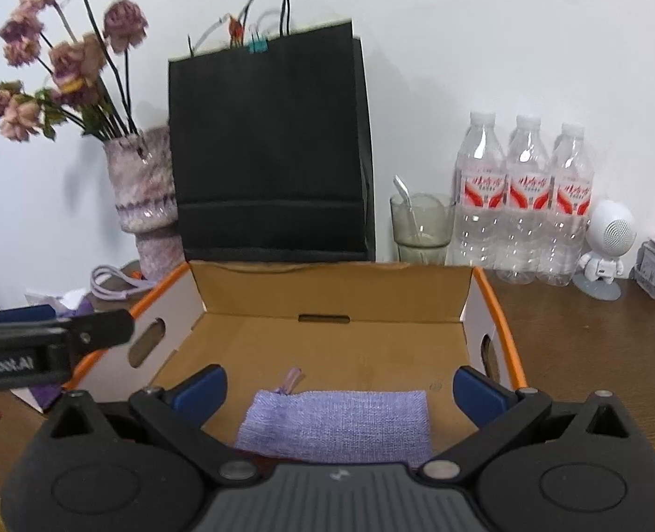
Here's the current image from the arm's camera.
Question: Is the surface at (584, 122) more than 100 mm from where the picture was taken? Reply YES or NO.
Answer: YES.

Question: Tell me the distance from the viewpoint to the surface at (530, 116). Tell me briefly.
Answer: Depth: 355 mm.

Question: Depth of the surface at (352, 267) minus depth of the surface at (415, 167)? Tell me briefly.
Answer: Looks like -102 mm.

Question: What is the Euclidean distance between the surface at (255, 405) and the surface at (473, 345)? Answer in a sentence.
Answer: They're about 209 mm apart.

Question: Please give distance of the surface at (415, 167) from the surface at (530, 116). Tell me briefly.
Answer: roughly 176 mm

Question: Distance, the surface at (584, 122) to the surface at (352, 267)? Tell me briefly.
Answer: Best guess: 390 mm.

